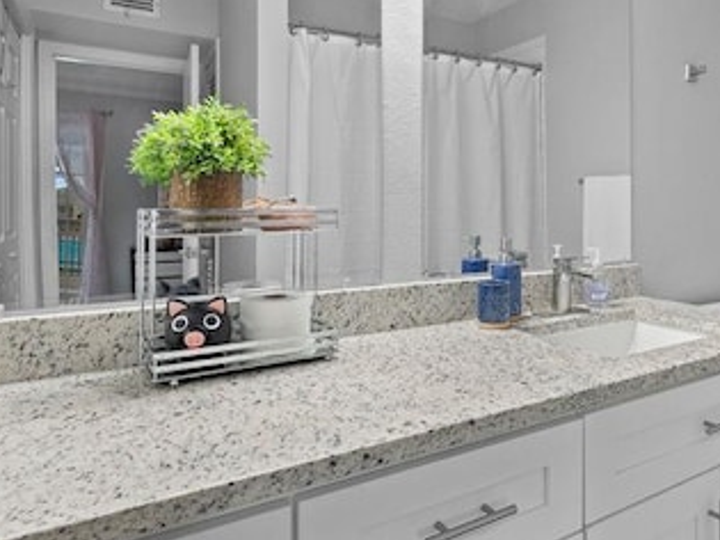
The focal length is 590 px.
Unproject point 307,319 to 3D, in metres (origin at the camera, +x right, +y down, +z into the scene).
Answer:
(-0.08, 0.08, 1.14)

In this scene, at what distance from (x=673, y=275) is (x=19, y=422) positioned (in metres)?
1.82

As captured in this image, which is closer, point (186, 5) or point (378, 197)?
point (186, 5)

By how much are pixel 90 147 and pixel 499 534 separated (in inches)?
37.8

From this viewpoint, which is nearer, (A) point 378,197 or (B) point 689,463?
(B) point 689,463

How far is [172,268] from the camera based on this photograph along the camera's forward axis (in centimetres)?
123

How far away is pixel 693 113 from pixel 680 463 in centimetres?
139

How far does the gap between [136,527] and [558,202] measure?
53.8 inches

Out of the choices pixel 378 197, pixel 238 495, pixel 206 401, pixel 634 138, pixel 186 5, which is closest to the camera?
pixel 238 495

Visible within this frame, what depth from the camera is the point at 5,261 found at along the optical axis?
1.16 m

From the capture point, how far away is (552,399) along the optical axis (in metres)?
0.88

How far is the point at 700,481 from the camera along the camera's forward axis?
1.08 metres

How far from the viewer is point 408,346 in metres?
1.24

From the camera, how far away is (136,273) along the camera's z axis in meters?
1.23

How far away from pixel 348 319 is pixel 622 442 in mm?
630

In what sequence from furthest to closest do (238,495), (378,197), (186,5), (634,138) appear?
(634,138) → (378,197) → (186,5) → (238,495)

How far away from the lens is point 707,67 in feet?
6.22

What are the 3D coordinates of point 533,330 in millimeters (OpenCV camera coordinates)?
(421, 141, 1376)

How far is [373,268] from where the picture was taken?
4.71 feet

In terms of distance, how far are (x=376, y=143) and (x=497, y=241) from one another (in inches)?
17.4

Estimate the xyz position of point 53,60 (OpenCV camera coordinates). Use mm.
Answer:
(-526, -381, 1150)

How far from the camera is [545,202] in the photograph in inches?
64.8

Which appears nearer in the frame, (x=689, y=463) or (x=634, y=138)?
(x=689, y=463)
